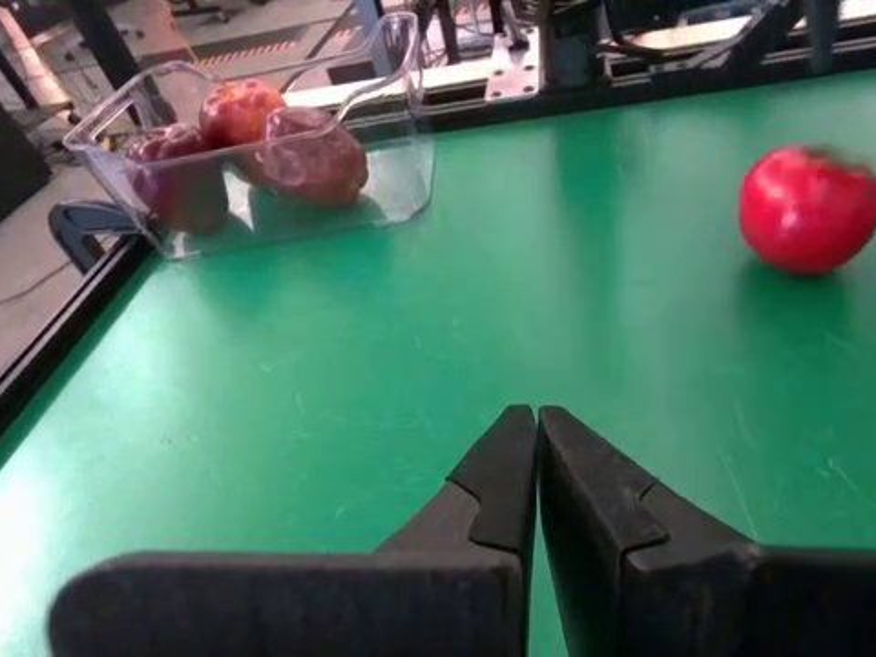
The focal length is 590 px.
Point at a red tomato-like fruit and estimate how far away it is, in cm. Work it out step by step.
Position in the image: (813, 194)
Opposite edges: (811, 148), (811, 272)
Span in the image = 272 − 148 = 124 px
Physical span ≈ 6.2 cm
Distance from the camera = focal length × physical span / span in the image = 590 × 6.2 / 124 = 29.5 cm
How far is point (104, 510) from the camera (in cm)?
30.2
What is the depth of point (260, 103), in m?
0.477
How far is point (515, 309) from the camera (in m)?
0.354
